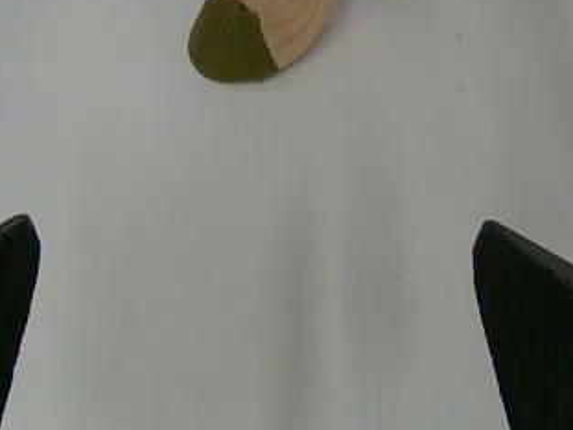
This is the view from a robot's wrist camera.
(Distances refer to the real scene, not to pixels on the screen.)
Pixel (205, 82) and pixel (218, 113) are 2.1 cm apart.
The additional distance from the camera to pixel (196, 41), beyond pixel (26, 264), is 23.3 cm.
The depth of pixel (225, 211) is 35.5 cm.
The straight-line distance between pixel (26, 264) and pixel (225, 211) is 21.2 cm.
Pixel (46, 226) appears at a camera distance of 37.2 cm.
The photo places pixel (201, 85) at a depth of 37.9 cm.
